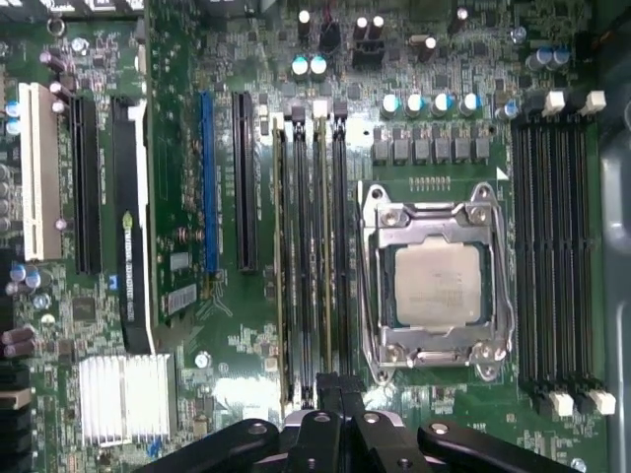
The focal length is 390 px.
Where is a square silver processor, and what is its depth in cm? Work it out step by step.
Location: (437, 309)
Opposite edges: (433, 203), (438, 365)
Size in pixels = sqrt((438 - 433)^2 + (365 - 203)^2) = 162 px
Actual size: about 8.3 cm
Distance from the camera = focal length * actual size / size in pixels = 390 * 8.3 / 162 = 20.0 cm
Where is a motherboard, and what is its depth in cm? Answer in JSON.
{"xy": [263, 196], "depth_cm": 20.3}
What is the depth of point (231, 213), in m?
0.203
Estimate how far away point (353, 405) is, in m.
0.128
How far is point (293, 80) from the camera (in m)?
0.203
